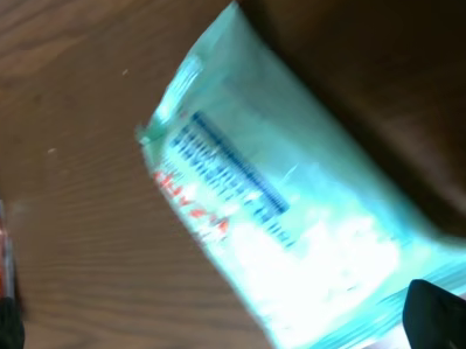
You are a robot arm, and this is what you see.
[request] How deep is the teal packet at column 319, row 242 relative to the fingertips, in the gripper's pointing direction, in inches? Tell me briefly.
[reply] 1.5 inches in the pointing direction.
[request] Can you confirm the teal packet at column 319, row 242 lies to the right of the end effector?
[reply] Yes
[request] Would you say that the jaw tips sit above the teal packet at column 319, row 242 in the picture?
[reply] No.
